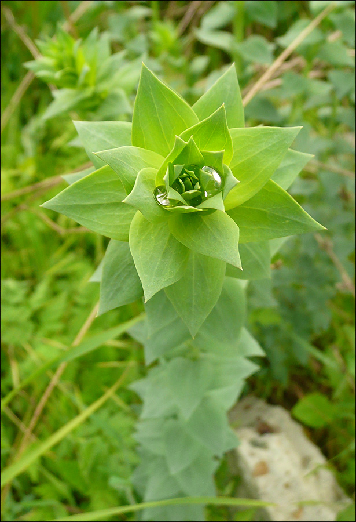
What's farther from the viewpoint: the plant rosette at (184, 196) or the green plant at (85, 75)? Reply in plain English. Of the plant rosette at (184, 196) and the green plant at (85, 75), the one farther from the camera is the green plant.
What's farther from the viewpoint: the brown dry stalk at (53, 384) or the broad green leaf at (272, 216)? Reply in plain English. Of the brown dry stalk at (53, 384) and the broad green leaf at (272, 216), the one farther from the camera is the brown dry stalk.
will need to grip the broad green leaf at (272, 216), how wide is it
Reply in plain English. The breadth of the broad green leaf at (272, 216) is about 1.7 centimeters.
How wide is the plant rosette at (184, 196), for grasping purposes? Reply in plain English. The plant rosette at (184, 196) has a width of 7.4 centimeters.
